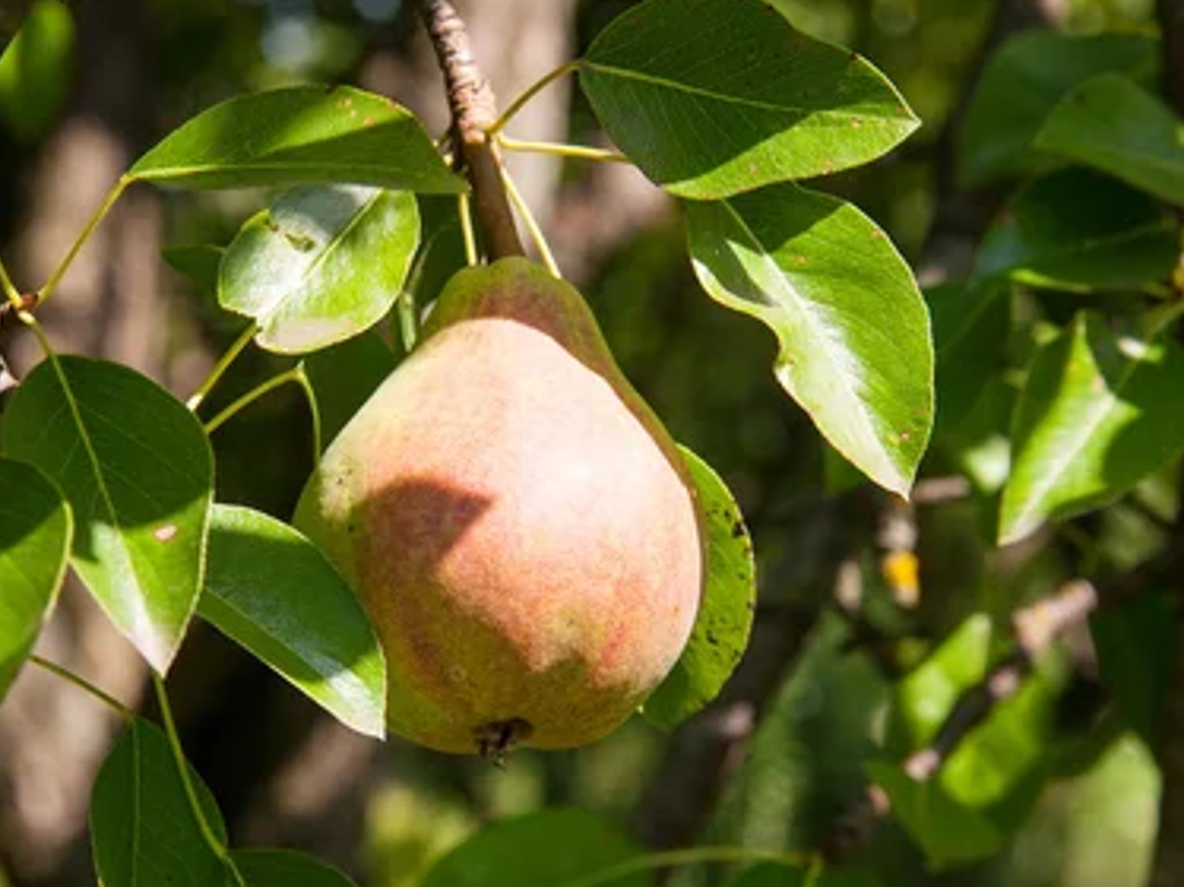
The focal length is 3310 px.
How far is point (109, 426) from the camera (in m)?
0.587
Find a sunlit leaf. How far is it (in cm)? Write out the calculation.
Location: (736, 96)
Edges: (580, 64), (913, 128)
Apparent span = √((913 - 580)² + (128 - 64)²) = 339 px
Actual span ≈ 6.4 cm
Distance = focal length · actual span / apparent span = 3310 · 6.4 / 339 = 62.5 cm
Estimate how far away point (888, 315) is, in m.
0.641
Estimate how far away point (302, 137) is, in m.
0.600
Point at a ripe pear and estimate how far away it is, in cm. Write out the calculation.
Location: (511, 521)
Edges: (479, 267), (536, 742)
Apparent span = √((536 - 479)² + (742 - 267)²) = 478 px
Actual span ≈ 8.9 cm
Distance = focal length · actual span / apparent span = 3310 · 8.9 / 478 = 61.6 cm
